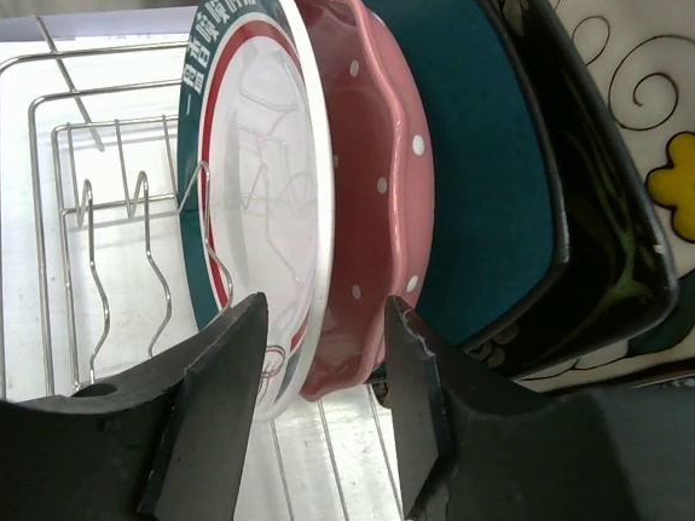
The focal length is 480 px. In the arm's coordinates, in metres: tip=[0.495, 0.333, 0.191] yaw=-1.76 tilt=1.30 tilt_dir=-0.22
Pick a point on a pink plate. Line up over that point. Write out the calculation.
Pink plate: at (381, 139)
Going straight down, the gripper lands at: (324, 307)
Offset right in the picture: about 0.016 m
Offset up in the picture: about 0.052 m
Picture right, in the arm's axes = (cos(yaw), sin(yaw)) = (cos(-1.76), sin(-1.76)) = (-0.188, -0.982)
Picture up, in the arm's axes = (-sin(yaw), cos(yaw)) = (0.982, -0.188)
Move = offset right * picture right + offset up * picture up = 0.016 * (-0.188, -0.982) + 0.052 * (0.982, -0.188) = (0.048, -0.025) m
New position = tip + move = (0.495, 0.333) + (0.048, -0.025) = (0.543, 0.308) m
Length of the move = sqrt(0.048^2 + (-0.025)^2) = 0.054 m
Lined up to begin with (within 0.02 m)? 0.054 >= 0.02, so no
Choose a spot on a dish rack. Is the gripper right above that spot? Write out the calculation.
Dish rack: at (67, 150)
Going straight down, the gripper lands at: (324, 307)
Offset right in the picture: about -0.174 m
Offset up in the picture: about 0.156 m
Picture right, in the arm's axes = (cos(yaw), sin(yaw)) = (cos(-1.76), sin(-1.76)) = (-0.188, -0.982)
Picture up, in the arm's axes = (-sin(yaw), cos(yaw)) = (0.982, -0.188)
Move = offset right * picture right + offset up * picture up = -0.174 * (-0.188, -0.982) + 0.156 * (0.982, -0.188) = (0.186, 0.142) m
New position = tip + move = (0.495, 0.333) + (0.186, 0.142) = (0.681, 0.475) m
Length of the move = sqrt(0.186^2 + 0.142^2) = 0.234 m
Lined up (within 0.02 m)? 0.234 >= 0.02, so no
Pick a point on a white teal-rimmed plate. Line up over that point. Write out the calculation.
White teal-rimmed plate: at (252, 111)
Going straight down, the gripper lands at: (324, 307)
Offset right in the picture: about -0.033 m
Offset up in the picture: about 0.103 m
Picture right, in the arm's axes = (cos(yaw), sin(yaw)) = (cos(-1.76), sin(-1.76)) = (-0.188, -0.982)
Picture up, in the arm's axes = (-sin(yaw), cos(yaw)) = (0.982, -0.188)
Move = offset right * picture right + offset up * picture up = -0.033 * (-0.188, -0.982) + 0.103 * (0.982, -0.188) = (0.107, 0.013) m
New position = tip + move = (0.495, 0.333) + (0.107, 0.013) = (0.602, 0.346) m
Length of the move = sqrt(0.107^2 + 0.013^2) = 0.108 m
Lined up to begin with (within 0.02 m)? 0.108 >= 0.02, so no
